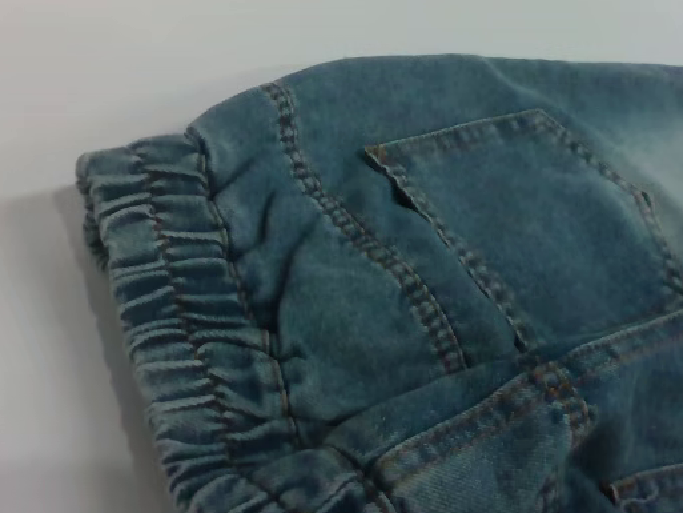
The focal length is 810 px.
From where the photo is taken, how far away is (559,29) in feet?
1.68

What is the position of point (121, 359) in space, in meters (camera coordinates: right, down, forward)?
(-0.087, 0.041, 0.319)

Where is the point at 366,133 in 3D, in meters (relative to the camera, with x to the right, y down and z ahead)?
(0.012, -0.061, 0.406)

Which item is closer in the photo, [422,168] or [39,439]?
[39,439]

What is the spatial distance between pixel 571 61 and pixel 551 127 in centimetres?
6.3

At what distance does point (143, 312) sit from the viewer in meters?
0.32

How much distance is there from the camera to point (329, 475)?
288 mm

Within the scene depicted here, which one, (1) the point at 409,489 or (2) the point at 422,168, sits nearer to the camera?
(1) the point at 409,489

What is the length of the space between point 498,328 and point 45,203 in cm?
20.3

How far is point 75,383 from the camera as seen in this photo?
30.7 centimetres

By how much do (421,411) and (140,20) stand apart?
24.1 centimetres

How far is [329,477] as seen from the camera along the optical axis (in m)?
0.29

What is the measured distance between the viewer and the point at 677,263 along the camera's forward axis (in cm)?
42.9

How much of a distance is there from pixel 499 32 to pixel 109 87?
236 millimetres

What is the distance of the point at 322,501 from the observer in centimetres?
28.1

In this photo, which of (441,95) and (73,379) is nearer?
(73,379)

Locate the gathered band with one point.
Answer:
(183, 357)

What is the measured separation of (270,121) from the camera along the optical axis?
385 millimetres
